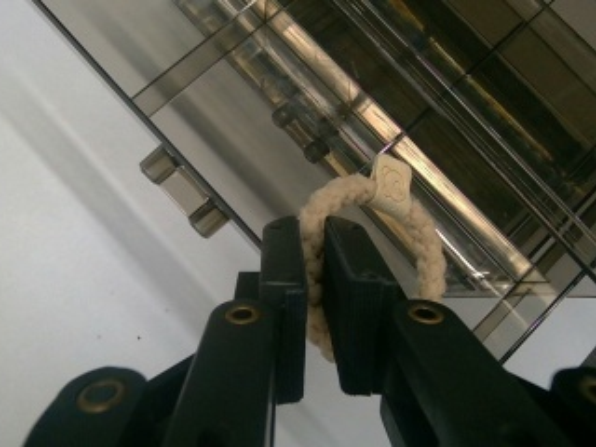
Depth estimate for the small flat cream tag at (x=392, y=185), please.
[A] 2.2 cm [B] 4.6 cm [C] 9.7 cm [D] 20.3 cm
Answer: C
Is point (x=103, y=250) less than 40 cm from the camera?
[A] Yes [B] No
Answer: A
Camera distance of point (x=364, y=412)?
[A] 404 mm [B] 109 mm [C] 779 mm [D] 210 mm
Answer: D
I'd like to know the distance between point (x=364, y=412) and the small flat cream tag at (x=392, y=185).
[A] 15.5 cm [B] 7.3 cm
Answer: A
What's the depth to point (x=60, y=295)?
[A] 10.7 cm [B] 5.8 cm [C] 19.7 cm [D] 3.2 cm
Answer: C
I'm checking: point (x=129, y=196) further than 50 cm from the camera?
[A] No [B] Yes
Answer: A
